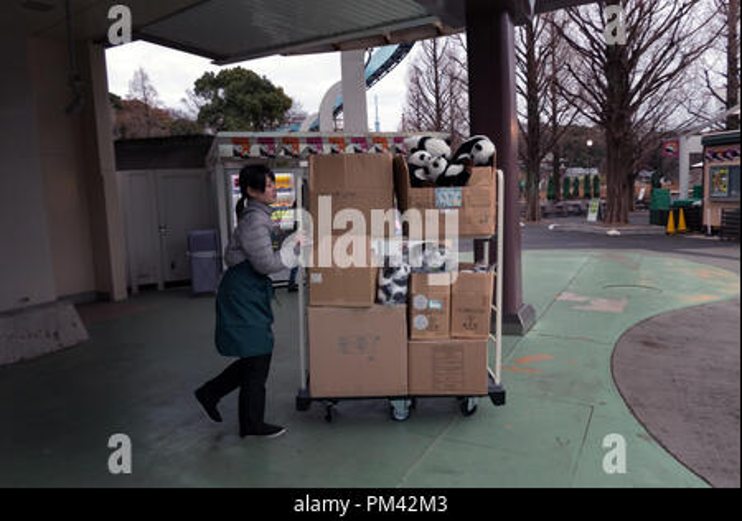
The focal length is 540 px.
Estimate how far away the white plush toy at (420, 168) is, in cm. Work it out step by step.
Edges: (419, 149), (417, 187)
Actual size: about 25.0 cm
Apparent size = sqrt((419 - 417)^2 + (187 - 149)^2) = 38 px
Distance = focal length * actual size / apparent size = 540 * 25.0 / 38 = 355.3 cm
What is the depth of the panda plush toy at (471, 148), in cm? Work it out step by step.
Edges: (454, 152), (495, 152)
Actual size: about 28.4 cm
Apparent size = 495 - 454 = 41 px
Distance = focal length * actual size / apparent size = 540 * 28.4 / 41 = 374.0 cm
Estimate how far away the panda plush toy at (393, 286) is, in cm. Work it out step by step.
Edges: (393, 266), (393, 304)
Actual size: about 24.8 cm
Apparent size = 304 - 266 = 38 px
Distance = focal length * actual size / apparent size = 540 * 24.8 / 38 = 352.4 cm
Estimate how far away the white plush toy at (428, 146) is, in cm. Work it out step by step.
Edges: (403, 142), (451, 149)
Actual size: about 32.8 cm
Apparent size = sqrt((451 - 403)^2 + (149 - 142)^2) = 49 px
Distance = focal length * actual size / apparent size = 540 * 32.8 / 49 = 361.5 cm
